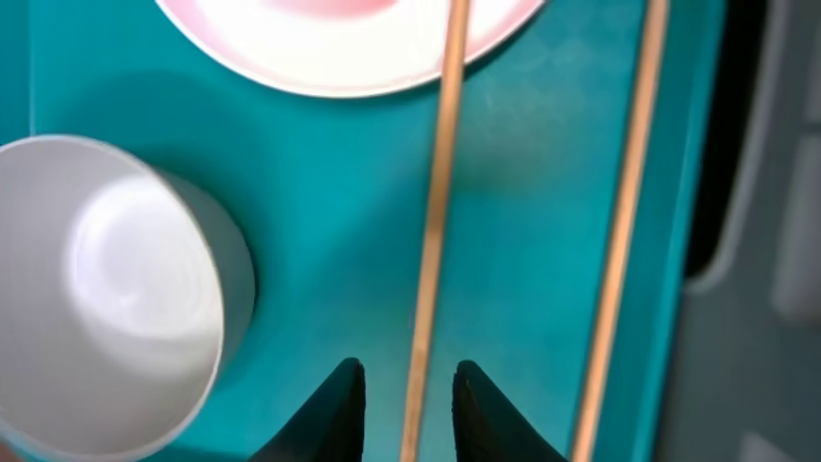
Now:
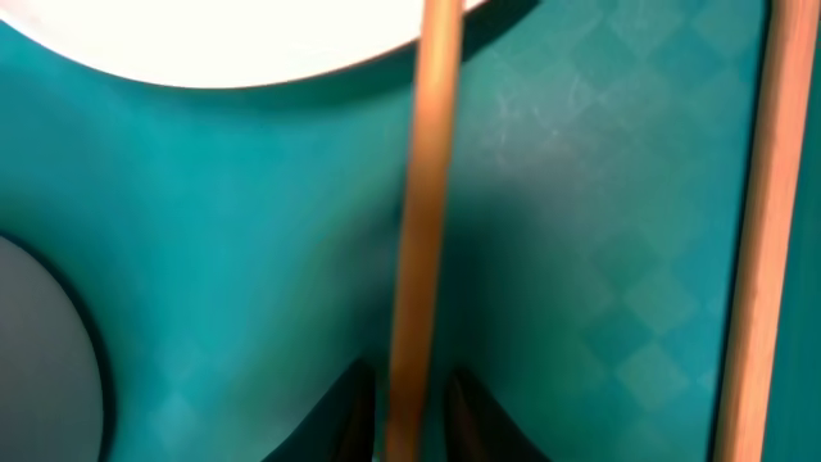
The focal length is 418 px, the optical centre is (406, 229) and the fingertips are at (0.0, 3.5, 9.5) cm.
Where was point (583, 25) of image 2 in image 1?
[537, 59]
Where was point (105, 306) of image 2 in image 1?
[253, 224]
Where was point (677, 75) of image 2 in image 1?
[587, 89]
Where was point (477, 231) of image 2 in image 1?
[473, 179]
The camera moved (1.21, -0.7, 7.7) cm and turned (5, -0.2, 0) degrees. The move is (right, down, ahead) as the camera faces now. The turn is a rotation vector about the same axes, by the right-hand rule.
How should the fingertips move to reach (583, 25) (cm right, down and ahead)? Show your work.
Same point in image 1: (537, 59)
Lens distortion: small
With the camera's turn undone = (537, 59) rotated by (-5, 0.2, 0) degrees = (535, 100)
Shift in y = 100 − 25 = 75 px
Pixels from centre = 100 − 229 = -129 px
Depth = (focal length × move down − pixels from centre × move ahead) ÷ shift = (418 × (-0.7) − (-129) × 7.7) ÷ 75 = (-292.6 − (-993.3)) ÷ 75 = 700.7 ÷ 75 = 9.3 cm
Right of the camera = (x − centre x) × depth ÷ focal length = (583 − 406) × 9.3 ÷ 418 = 3.9 cm
Down from the camera = (y − centre y) × depth ÷ focal length = (25 − 229) × 9.3 ÷ 418 = -4.5 cm
Offset = (right, down, depth) − fingertips = (3.9, -4.5, 9.3) − (0.0, 3.5, 9.5) = (3.9, -8.0, -0.2) cm
Between the fingers? no
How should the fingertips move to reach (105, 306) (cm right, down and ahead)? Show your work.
Same point in image 1: (253, 224)
Lens distortion: small
With the camera's turn undone = (253, 224) rotated by (-5, 0.2, 0) degrees = (254, 261)
Shift in x = 254 − 105 = 149 px
Pixels from centre = 254 − 406 = -152 px
Depth = (focal length × move right − pixels from centre × move ahead) ÷ shift = (418 × 1.21 − (-152) × 7.7) ÷ 149 = (505.78 − (-1170.4)) ÷ 149 = 1676.18 ÷ 149 = 11.2 cm
Right of the camera = (x − centre x) × depth ÷ focal length = (105 − 406) × 11.2 ÷ 418 = -8.1 cm
Down from the camera = (y − centre y) × depth ÷ focal length = (306 − 229) × 11.2 ÷ 418 = 2.1 cm
Offset = (right, down, depth) − fingertips = (-8.1, 2.1, 11.2) − (0.0, 3.5, 9.5) = (-8.1, -1.4, 1.7) cm
Between the fingers? no
